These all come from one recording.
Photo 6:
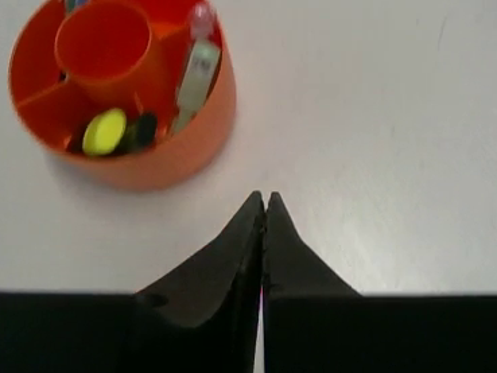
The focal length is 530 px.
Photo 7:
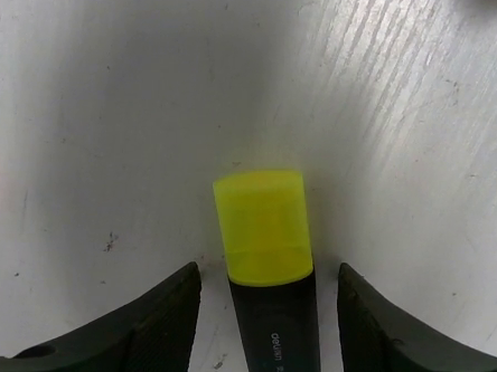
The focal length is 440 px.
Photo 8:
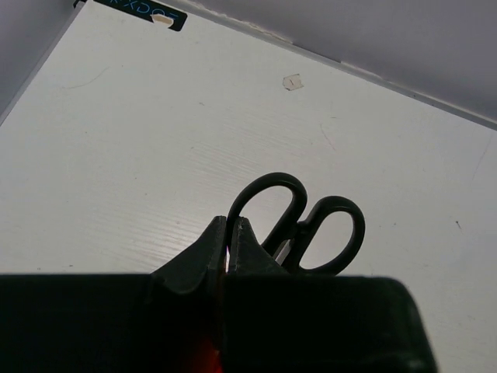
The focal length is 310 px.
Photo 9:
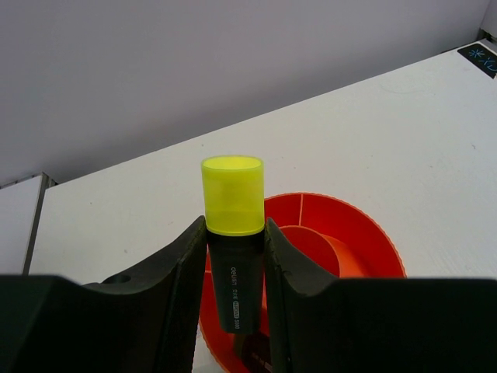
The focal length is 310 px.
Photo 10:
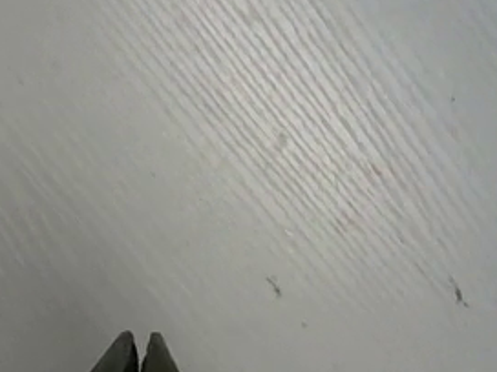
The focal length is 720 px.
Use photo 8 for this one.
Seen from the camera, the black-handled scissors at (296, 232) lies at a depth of 14.3cm.
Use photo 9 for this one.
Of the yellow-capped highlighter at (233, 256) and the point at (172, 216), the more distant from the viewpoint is the point at (172, 216).
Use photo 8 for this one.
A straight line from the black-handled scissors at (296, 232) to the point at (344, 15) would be 35.6cm long.
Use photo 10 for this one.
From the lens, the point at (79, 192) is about 23.9cm away.
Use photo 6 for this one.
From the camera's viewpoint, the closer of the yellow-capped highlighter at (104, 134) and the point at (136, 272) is the yellow-capped highlighter at (104, 134).
